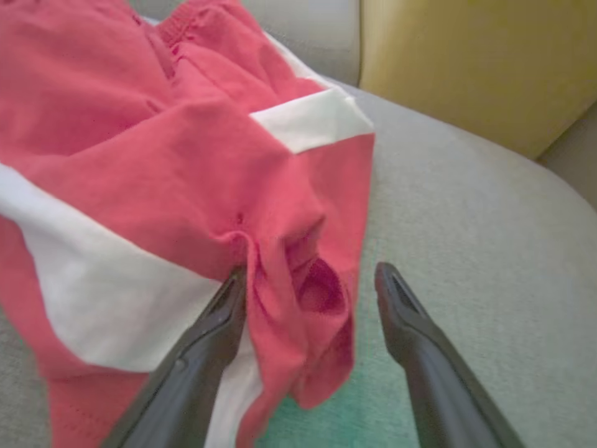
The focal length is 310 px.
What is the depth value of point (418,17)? 392 mm
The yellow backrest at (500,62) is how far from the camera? 389 mm
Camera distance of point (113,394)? 91 mm
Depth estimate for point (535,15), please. 348 mm
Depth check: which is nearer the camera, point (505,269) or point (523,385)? point (523,385)
